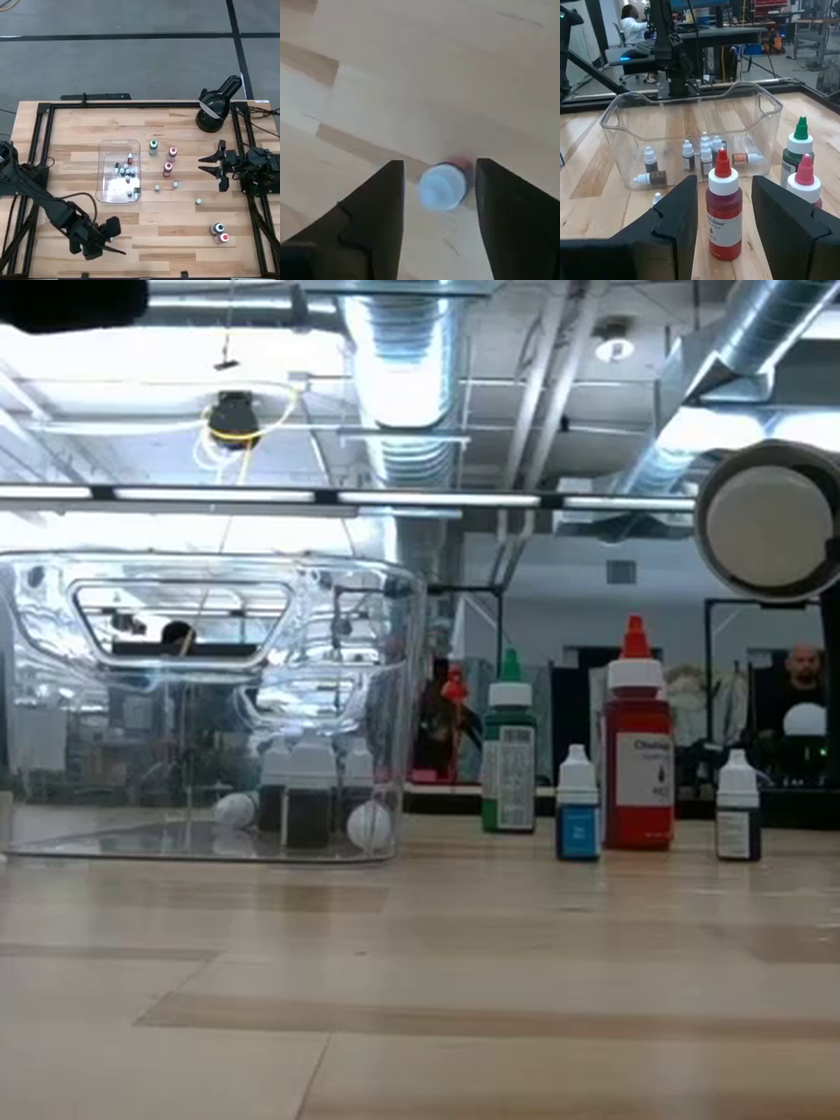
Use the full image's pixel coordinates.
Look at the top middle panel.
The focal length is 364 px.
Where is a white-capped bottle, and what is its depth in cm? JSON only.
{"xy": [439, 187], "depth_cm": 14.7}
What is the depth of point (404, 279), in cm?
18.6
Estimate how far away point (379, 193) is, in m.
0.081
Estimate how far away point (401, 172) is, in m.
0.095
